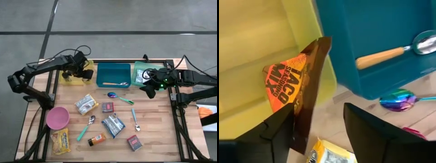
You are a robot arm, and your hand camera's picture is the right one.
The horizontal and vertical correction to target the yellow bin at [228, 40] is 106 mm to the left and 43 mm up.
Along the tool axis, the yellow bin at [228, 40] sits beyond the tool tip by 88 mm.
